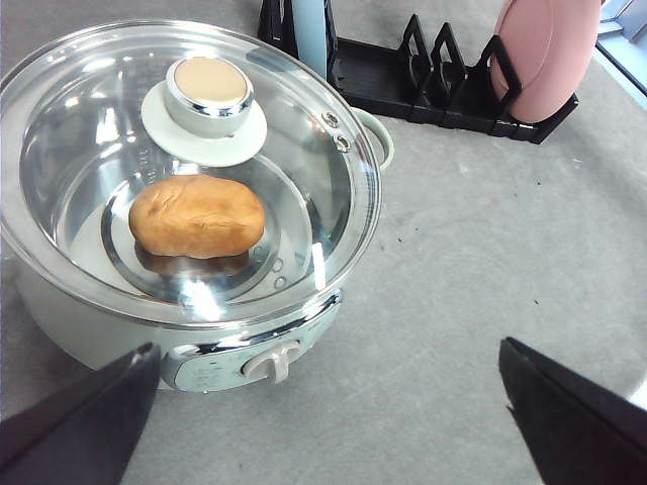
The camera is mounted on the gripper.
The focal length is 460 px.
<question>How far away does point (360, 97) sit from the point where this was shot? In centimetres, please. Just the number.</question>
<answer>56.0</answer>
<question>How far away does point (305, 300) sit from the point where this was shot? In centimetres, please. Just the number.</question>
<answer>27.4</answer>
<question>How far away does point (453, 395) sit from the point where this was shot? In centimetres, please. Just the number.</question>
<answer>41.5</answer>
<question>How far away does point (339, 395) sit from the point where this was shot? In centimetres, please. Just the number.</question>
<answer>38.3</answer>
